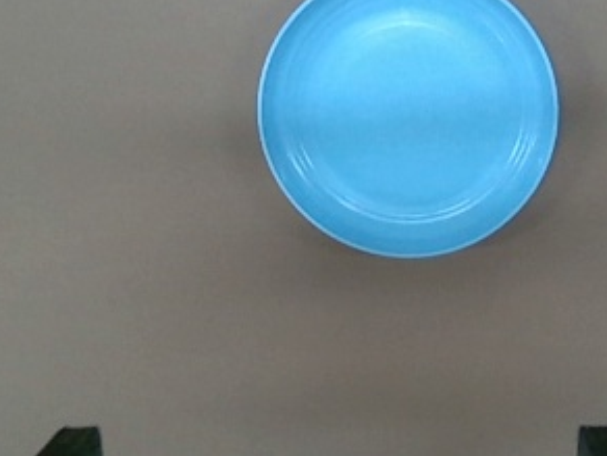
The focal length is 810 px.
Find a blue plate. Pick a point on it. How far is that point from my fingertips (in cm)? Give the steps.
Where the fingertips would meet: at (342, 443), depth ≈ 16.4 cm
Blue plate: at (408, 92), depth ≈ 54.4 cm
Forward = object depth − fingertip depth = 54.4 − 16.4 = 38.0 cm
Right of the fingertips ≈ 2.1 cm
Down from the fingertips ≈ -9.3 cm
Distance = √(forward² + right² + down²) = √(38.0² + 2.1² + (-9.3)²) = 39.2 cm
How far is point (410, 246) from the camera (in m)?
0.549
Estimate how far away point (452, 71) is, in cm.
53.9
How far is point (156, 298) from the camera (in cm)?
59.0
